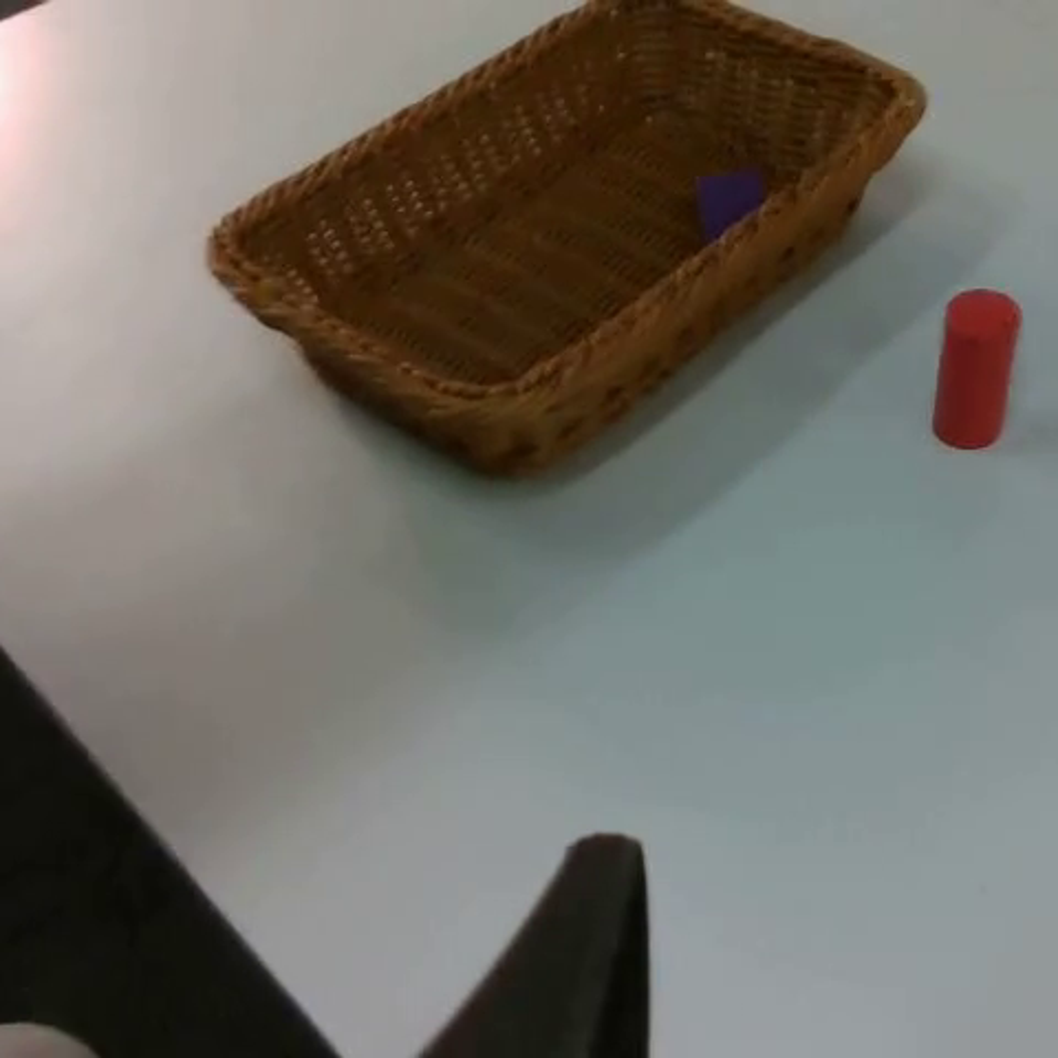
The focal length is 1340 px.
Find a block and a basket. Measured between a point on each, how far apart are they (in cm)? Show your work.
Block: at (728, 199), depth ≈ 62.0 cm
Basket: at (444, 252), depth ≈ 64.8 cm
Gap in the image plane ≈ 13.7 cm
Depth gap = 64.8 − 62.0 = 2.8 cm
Total distance = √(gap in the image plane² + depth gap²) = √(13.7² + 2.8²) = 14.0 cm
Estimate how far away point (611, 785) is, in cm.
45.6
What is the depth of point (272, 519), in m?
0.549
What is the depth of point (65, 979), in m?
1.228
